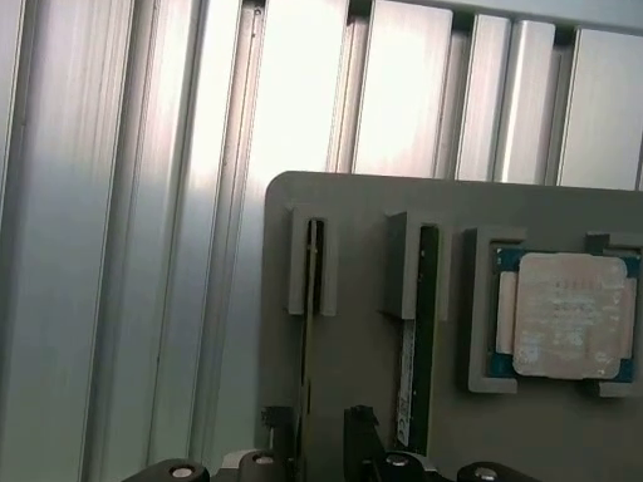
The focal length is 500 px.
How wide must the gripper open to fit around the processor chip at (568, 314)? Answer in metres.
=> The physical width of the processor chip at (568, 314) comes out to 0.04 m.
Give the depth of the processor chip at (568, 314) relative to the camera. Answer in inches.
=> Relative to the camera, the processor chip at (568, 314) sits at a depth of 7 in.
